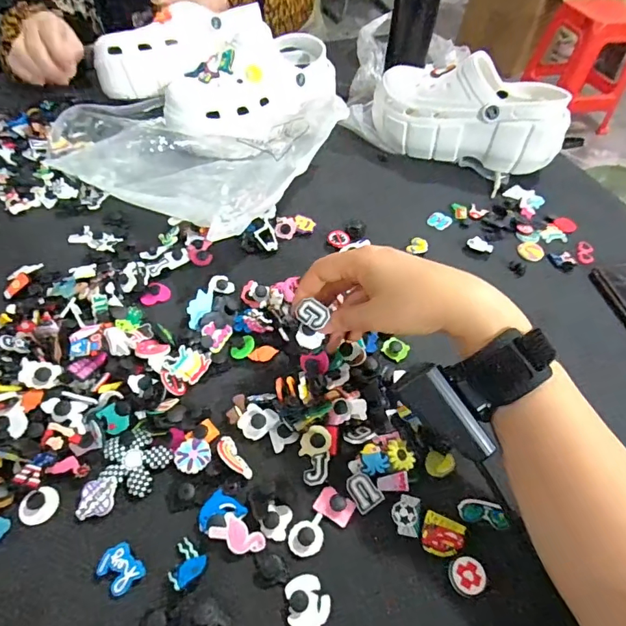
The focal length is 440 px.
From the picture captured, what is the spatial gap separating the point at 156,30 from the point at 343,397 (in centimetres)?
54.6

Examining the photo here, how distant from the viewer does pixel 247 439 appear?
34.3 centimetres

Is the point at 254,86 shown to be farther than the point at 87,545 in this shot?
Yes

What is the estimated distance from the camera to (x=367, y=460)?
12.72 inches

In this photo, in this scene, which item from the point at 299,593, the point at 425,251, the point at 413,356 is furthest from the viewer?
the point at 425,251

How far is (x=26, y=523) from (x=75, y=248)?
0.280 m

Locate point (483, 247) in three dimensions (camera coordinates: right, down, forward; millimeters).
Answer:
(187, -72, 480)

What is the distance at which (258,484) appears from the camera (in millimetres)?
318

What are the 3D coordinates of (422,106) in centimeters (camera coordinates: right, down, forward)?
(13.9, -26.2, 55.5)

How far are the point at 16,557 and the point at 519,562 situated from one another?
13.10 inches

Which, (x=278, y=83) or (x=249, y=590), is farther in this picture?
(x=278, y=83)

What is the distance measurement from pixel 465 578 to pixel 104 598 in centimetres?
23.2

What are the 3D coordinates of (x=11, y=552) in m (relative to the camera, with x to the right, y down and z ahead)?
(-0.201, 0.160, 0.292)

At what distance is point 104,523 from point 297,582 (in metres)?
0.139

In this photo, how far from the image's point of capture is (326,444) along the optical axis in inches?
13.13

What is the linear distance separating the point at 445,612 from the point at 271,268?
33.8cm

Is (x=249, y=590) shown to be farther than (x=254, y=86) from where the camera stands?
No

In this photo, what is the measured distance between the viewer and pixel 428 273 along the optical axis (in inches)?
11.03

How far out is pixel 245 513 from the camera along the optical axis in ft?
1.005

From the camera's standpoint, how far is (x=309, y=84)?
594mm

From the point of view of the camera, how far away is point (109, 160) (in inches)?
20.79

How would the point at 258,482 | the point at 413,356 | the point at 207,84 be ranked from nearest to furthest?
the point at 258,482, the point at 413,356, the point at 207,84

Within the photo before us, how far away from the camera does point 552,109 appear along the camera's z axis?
20.60 inches
